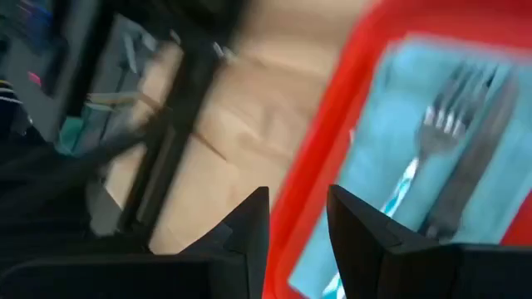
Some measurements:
Would the teal napkin at x=418, y=63 be right of centre in a horizontally flipped copy of this image?
no
Would cropping away the left half of this picture keep the part of the teal napkin at x=418, y=63 in view?
yes
